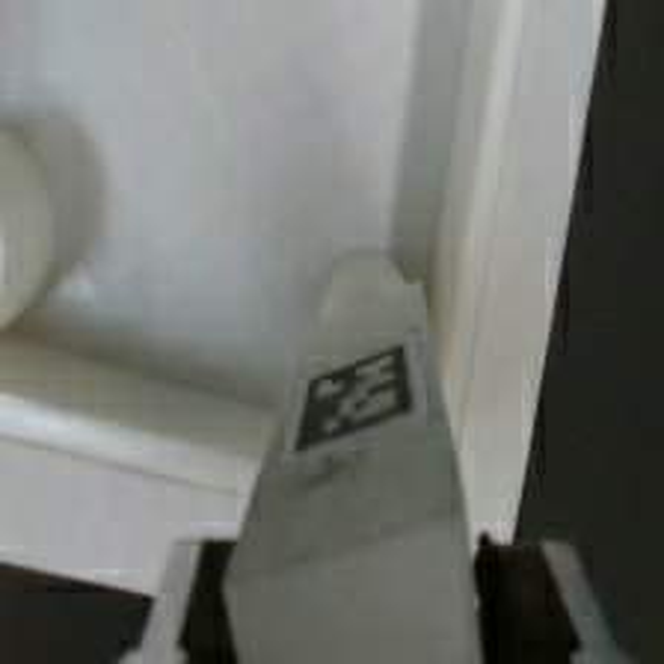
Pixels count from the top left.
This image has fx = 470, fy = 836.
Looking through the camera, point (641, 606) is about 7.1 inches away.
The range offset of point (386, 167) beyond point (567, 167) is 0.9 inches.
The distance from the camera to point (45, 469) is 5.0 inches.
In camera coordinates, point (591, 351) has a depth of 6.4 inches.
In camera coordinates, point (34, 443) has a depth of 5.0 inches.
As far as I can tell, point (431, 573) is 2.4 inches from the camera.
